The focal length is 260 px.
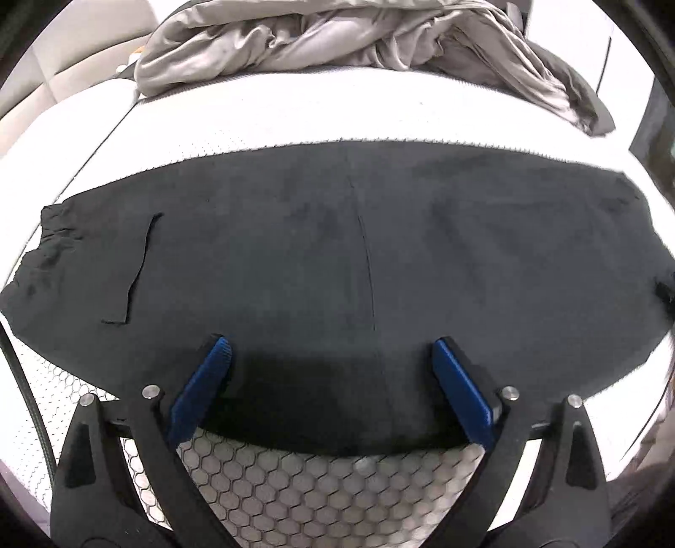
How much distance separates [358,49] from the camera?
399 mm

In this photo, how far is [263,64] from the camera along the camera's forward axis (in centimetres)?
38.4

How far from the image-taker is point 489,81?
0.443 metres

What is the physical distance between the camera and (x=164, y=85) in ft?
1.174

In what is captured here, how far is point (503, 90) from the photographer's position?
44.7 cm

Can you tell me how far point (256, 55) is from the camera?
1.191 ft

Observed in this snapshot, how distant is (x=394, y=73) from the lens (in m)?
0.431

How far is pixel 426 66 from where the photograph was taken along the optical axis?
1.552 feet
